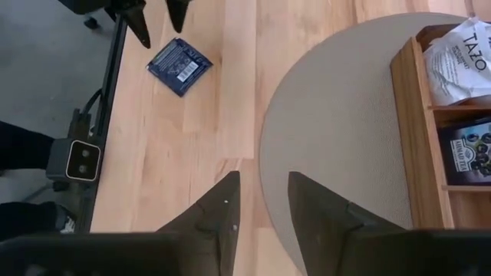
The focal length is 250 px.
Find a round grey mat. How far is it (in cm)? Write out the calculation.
Pixel: (337, 115)
Opposite edges: (265, 115), (400, 149)
Apparent span = sqrt((400 - 265)**2 + (149 - 115)**2) = 139 px
True span ~ 16.1 cm
Depth = focal length * true span / apparent span = 250 * 16.1 / 139 = 29.0 cm
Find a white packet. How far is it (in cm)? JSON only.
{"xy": [464, 62], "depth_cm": 23.3}
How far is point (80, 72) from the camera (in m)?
1.388
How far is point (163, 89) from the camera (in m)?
0.340
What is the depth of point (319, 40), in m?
0.334
